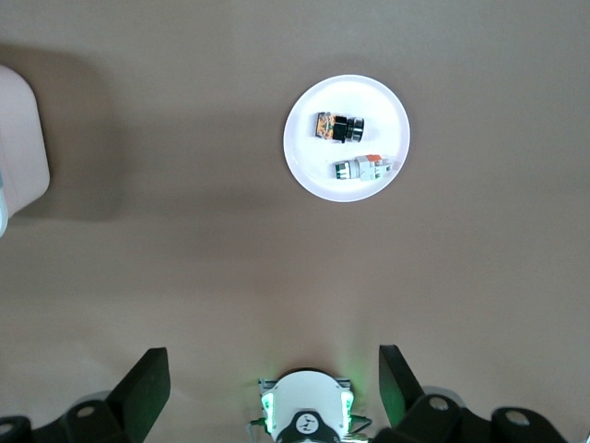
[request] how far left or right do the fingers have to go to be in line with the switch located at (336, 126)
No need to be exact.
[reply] Something like 0.07 m to the right.
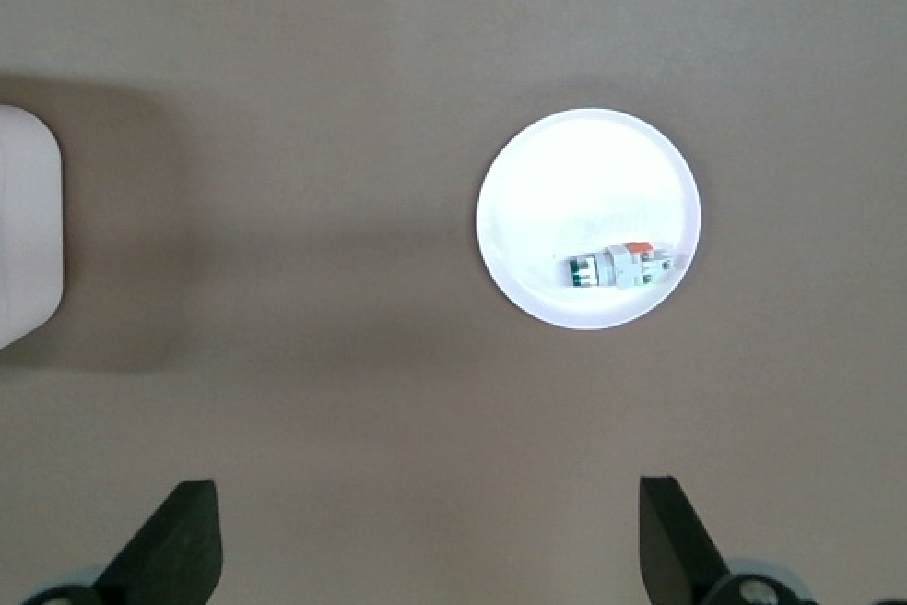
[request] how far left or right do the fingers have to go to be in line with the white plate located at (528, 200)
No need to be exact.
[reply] Something like 0.06 m to the right.
